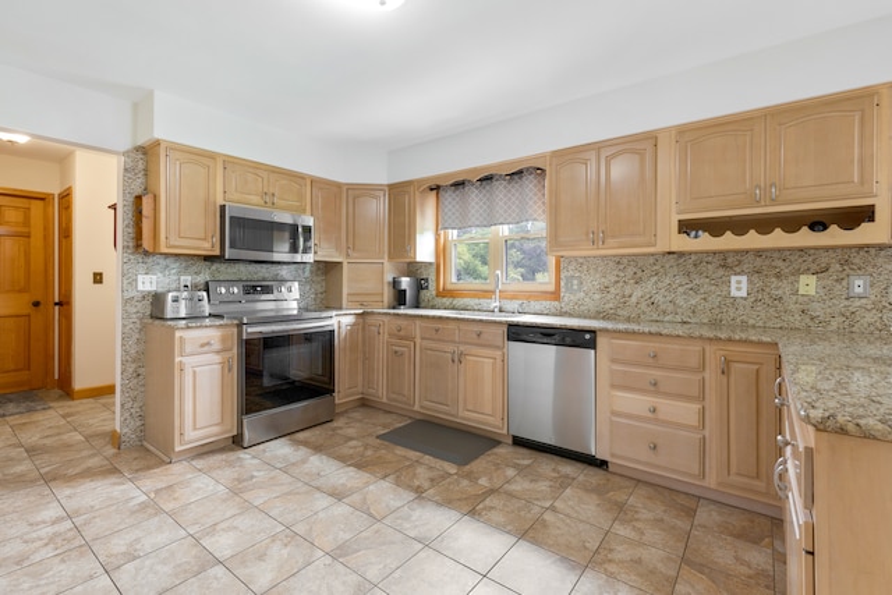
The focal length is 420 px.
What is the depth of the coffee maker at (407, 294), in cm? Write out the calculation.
Opposite edges: (406, 276), (406, 308)
True size: about 30.8 cm
Size in the image = 308 - 276 = 32 px
Depth = focal length * true size / size in the image = 420 * 30.8 / 32 = 404.2 cm
